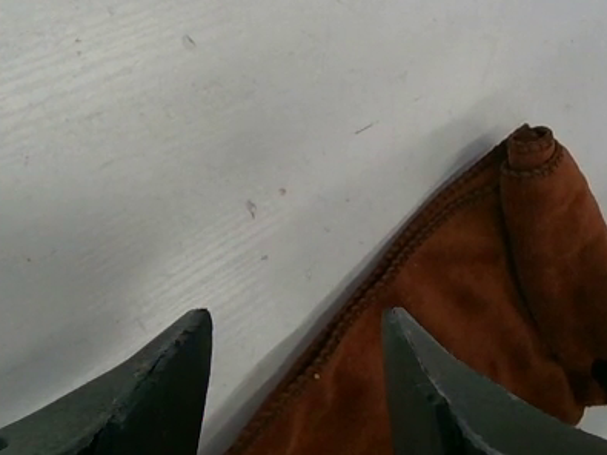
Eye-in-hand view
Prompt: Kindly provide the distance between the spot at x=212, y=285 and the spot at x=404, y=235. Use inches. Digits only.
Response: 3.6

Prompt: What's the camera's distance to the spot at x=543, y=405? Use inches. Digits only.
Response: 11.7

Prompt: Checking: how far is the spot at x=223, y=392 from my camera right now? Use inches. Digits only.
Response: 9.0

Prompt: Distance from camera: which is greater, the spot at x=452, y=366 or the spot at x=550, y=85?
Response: spot at x=550, y=85

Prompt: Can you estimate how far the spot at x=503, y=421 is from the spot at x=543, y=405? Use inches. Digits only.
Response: 9.7

